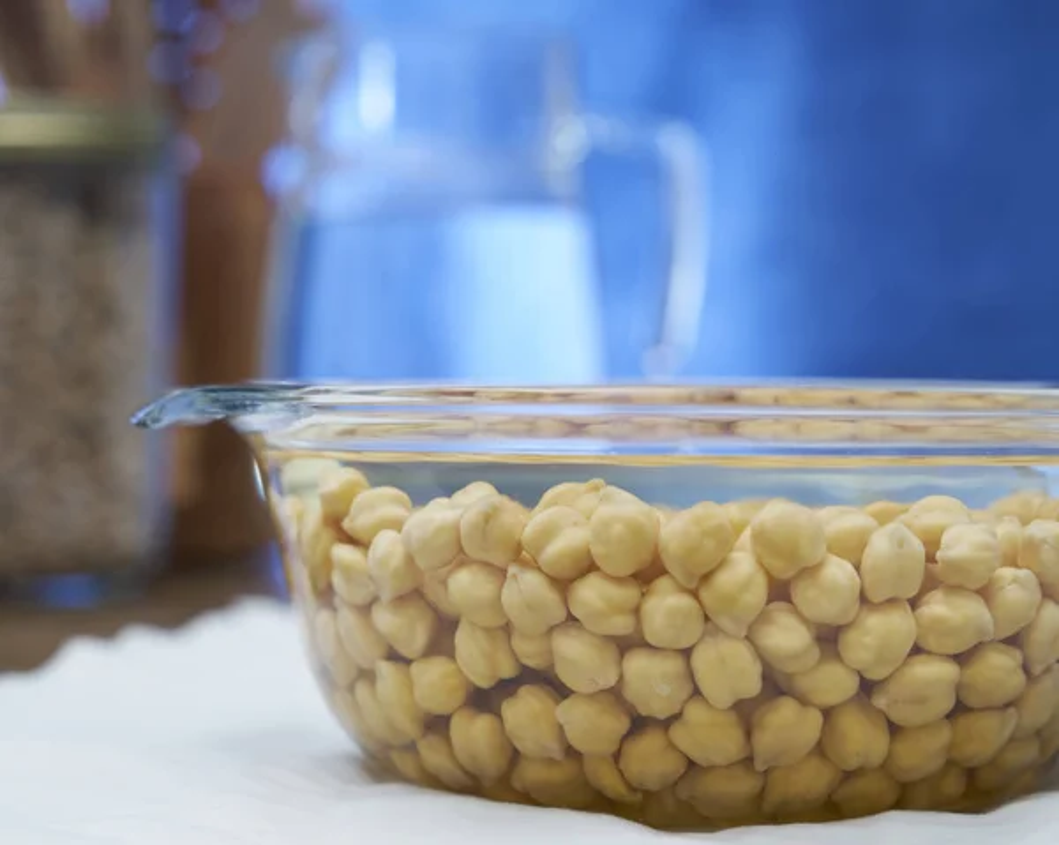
The soaked chickpea located at x=696, y=542 — depth in inches? 15.3 inches
Give the depth of the chickpea located at x=918, y=690 relative to the camera. Report lengths in inches. 15.5 inches
Given 21 inches, is point x=890, y=436 nearer the camera than that? Answer yes or no. yes
How far back from the lens is point x=509, y=710 in inches? 15.7 inches
For this image, determine the depth of point x=493, y=403. Report lengths in inches. 15.7 inches
Depth of point x=525, y=424 from the viewer in inches? 15.8 inches
